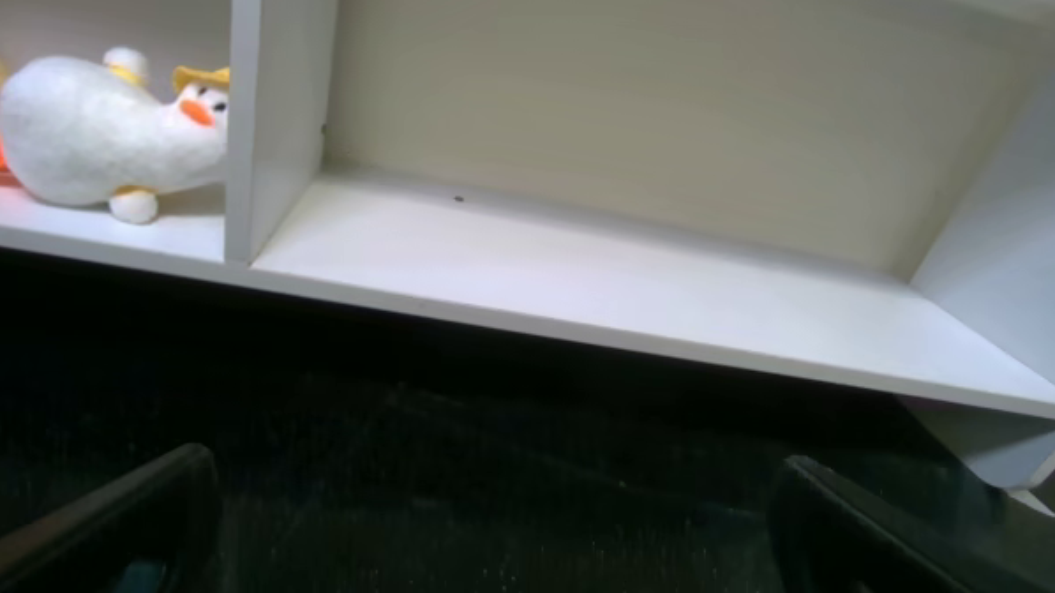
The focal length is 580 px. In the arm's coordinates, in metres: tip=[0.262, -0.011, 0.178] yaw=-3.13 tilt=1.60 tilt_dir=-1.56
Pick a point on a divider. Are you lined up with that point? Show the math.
Divider: at (276, 103)
Going straight down, the gripper lands: below the image
Offset right in the image ≈ -0.117 m
Offset up in the image ≈ 0.223 m
Image right, in the arm's axes = (cos(yaw), sin(yaw)) = (cos(-3.13), sin(-3.13)) = (-1.000, -0.012)
Image up, in the arm's axes = (-sin(yaw), cos(yaw)) = (0.012, -1.000)
Move = offset right × image right + offset up × image up = -0.117 × (-1.000, -0.012) + 0.223 × (0.012, -1.000) = (0.120, -0.222) m
New position = tip + move = (0.262, -0.011) + (0.120, -0.222) = (0.382, -0.233) m
Length of the move = √(0.120² + (-0.222)²) = 0.252 m
Lined up (within 0.02 m)? 0.252 ≥ 0.02, so no
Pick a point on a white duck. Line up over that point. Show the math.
White duck: at (101, 133)
Going straight down, the gripper lands: below the image
Offset right in the image ≈ -0.195 m
Offset up in the image ≈ 0.204 m
Image right, in the arm's axes = (cos(yaw), sin(yaw)) = (cos(-3.13), sin(-3.13)) = (-1.000, -0.012)
Image up, in the arm's axes = (-sin(yaw), cos(yaw)) = (0.012, -1.000)
Move = offset right × image right + offset up × image up = -0.195 × (-1.000, -0.012) + 0.204 × (0.012, -1.000) = (0.197, -0.202) m
New position = tip + move = (0.262, -0.011) + (0.197, -0.202) = (0.459, -0.213) m
Length of the move = √(0.197² + (-0.202)²) = 0.282 m
Lined up already (within 0.02 m)? 0.282 ≥ 0.02, so no
